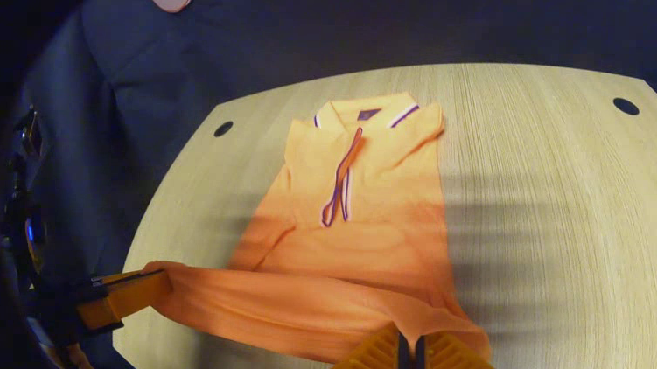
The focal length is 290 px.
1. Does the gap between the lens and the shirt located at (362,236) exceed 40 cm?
No
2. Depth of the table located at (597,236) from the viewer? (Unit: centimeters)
18.6 cm from the camera.
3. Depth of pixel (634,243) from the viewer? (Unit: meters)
Roughly 0.155 m.
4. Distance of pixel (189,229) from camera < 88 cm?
Yes
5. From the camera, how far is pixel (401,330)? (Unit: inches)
Estimated at 5.0 in.
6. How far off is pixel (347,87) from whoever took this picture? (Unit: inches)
About 21.9 in from the camera.
